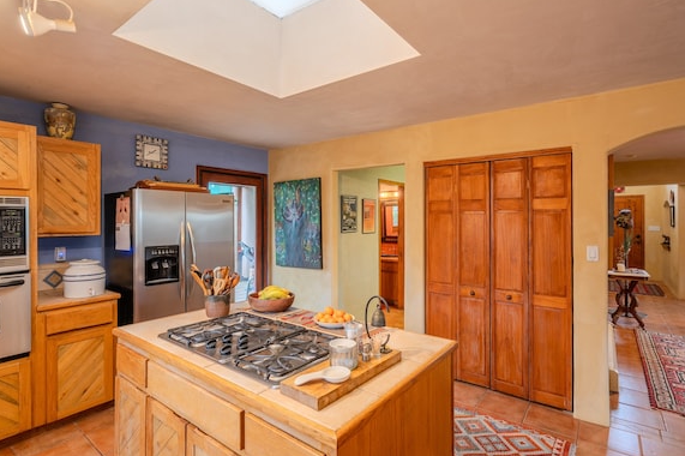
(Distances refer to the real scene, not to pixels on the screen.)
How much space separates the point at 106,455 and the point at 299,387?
80.7 inches

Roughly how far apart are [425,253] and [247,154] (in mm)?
2577

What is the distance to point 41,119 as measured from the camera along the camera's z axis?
9.50 ft

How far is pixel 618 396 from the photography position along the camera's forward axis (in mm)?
3080

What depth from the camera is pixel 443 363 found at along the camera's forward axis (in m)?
1.65

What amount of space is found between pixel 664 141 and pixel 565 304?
106 inches

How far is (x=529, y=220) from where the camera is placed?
2931mm

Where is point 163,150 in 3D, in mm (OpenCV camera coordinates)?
(-1854, -804, 3689)

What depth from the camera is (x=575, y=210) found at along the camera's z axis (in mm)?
2732

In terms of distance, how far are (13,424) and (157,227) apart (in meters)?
1.59

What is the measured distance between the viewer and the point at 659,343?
4.38 m

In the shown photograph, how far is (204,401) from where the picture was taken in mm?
1417

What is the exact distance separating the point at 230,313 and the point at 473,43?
2.08 m

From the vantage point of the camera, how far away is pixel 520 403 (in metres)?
2.93

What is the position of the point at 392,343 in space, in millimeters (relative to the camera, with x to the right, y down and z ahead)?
(241, 552, 1714)

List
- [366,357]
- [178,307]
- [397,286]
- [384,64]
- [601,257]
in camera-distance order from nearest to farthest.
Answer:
[366,357]
[384,64]
[601,257]
[178,307]
[397,286]

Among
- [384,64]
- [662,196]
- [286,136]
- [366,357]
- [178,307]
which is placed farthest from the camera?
[662,196]

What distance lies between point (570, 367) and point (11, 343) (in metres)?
3.98

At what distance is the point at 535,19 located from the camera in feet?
5.48

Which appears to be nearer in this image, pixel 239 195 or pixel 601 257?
pixel 601 257

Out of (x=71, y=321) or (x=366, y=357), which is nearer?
(x=366, y=357)

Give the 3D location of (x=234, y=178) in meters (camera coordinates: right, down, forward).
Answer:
(-1.35, -0.63, 4.47)

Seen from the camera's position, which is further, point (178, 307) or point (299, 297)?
point (299, 297)
